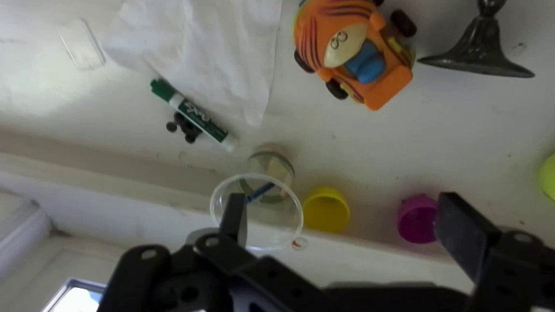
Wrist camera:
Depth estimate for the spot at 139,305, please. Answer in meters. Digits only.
0.087
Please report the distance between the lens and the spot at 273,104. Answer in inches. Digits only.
15.8
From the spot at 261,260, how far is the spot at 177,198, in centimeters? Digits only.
35.2
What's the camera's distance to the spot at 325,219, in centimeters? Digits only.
43.5
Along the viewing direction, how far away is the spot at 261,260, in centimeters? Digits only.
9.8
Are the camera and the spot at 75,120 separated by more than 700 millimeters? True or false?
False
